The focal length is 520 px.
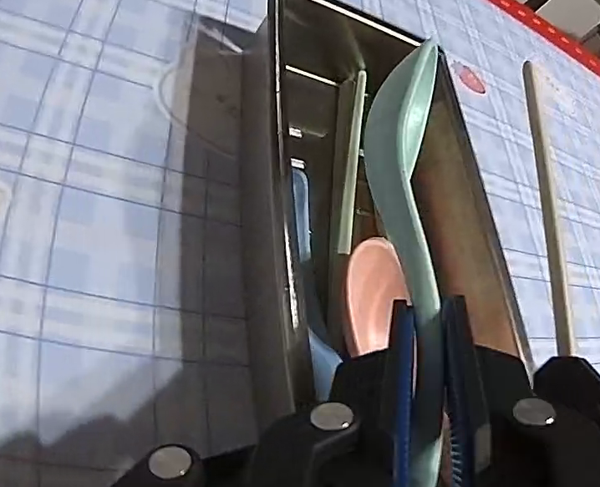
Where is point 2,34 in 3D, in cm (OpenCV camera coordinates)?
(-11.9, -7.2, 16.1)

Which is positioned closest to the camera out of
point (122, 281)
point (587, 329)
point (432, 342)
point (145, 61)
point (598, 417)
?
point (598, 417)

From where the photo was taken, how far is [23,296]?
135mm

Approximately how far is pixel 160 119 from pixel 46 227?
0.06m

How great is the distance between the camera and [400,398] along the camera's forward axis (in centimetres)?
8.9

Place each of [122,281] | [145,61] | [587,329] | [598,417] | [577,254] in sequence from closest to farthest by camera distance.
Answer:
1. [598,417]
2. [122,281]
3. [145,61]
4. [587,329]
5. [577,254]

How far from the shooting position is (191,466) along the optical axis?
0.07 metres

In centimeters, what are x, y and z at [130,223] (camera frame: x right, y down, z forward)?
(-5.6, -0.5, 16.3)

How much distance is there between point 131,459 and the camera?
0.13 m

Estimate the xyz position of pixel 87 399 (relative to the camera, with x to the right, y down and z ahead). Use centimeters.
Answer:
(-6.2, 4.4, 13.3)

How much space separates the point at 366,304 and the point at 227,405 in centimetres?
5.4

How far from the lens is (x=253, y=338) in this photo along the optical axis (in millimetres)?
162

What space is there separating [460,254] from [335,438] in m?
0.14

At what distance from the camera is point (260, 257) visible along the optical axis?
162 millimetres

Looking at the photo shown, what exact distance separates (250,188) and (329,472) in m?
0.12

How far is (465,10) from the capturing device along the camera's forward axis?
0.37 m

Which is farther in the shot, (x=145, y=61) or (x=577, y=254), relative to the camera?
(x=577, y=254)

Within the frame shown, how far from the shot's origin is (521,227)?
0.891 feet

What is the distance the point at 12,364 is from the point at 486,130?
0.931ft

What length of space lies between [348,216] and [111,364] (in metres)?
0.10

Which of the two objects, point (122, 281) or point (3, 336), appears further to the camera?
point (122, 281)

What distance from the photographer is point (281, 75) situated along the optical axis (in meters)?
0.17

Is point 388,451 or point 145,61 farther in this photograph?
point 145,61
